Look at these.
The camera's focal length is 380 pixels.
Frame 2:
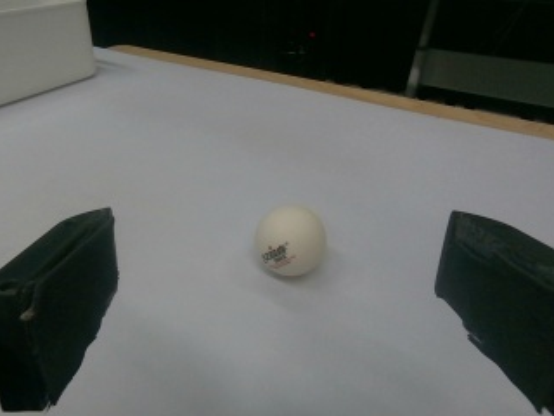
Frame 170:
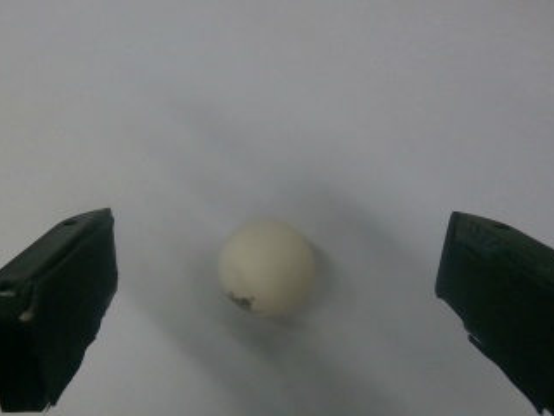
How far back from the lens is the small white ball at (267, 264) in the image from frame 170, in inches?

6in, roughly.

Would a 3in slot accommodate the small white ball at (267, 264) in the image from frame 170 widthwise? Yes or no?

Yes

